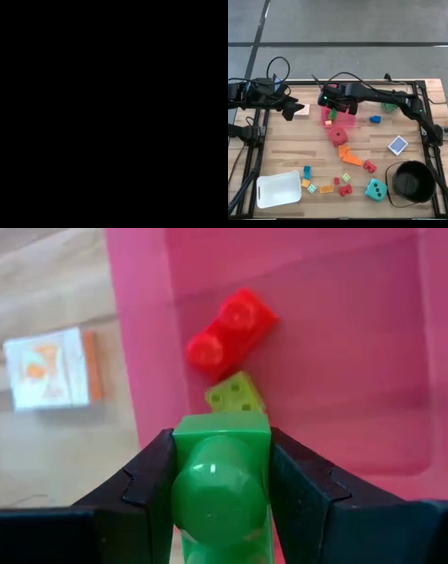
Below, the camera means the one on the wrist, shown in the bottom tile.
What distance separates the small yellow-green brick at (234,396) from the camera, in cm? 21.4 cm
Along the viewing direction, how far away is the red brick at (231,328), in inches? 7.5 in
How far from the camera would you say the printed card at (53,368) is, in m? 0.274 m
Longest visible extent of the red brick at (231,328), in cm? 6.1 cm
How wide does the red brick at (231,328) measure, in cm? 3.6 cm
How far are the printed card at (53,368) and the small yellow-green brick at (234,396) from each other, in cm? 17.0 cm
